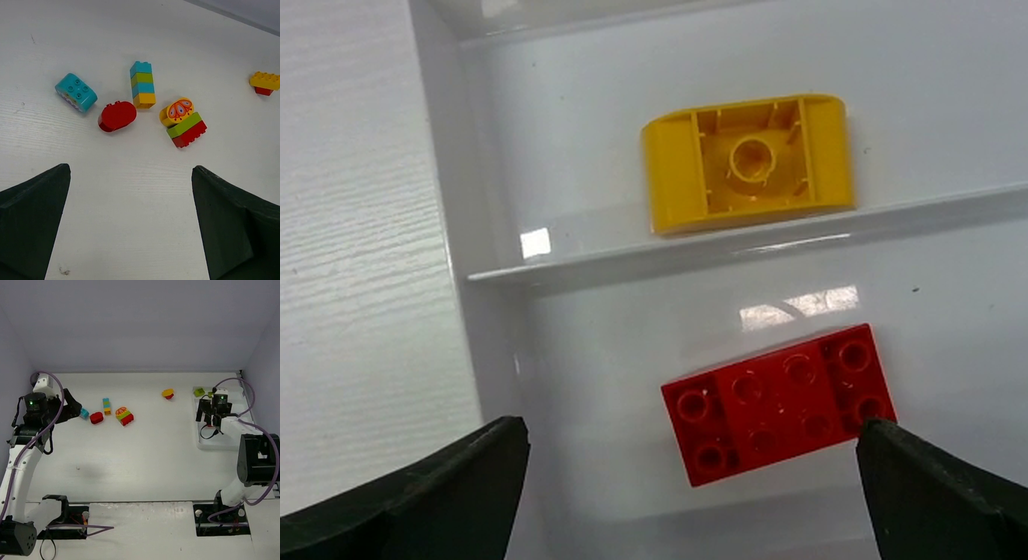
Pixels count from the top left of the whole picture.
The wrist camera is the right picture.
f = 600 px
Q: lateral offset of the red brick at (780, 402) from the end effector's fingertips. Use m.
Right by 0.026 m.

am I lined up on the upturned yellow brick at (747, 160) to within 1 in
No.

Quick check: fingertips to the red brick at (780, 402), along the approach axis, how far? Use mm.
19 mm.

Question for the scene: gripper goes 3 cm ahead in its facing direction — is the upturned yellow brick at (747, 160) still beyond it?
Yes.

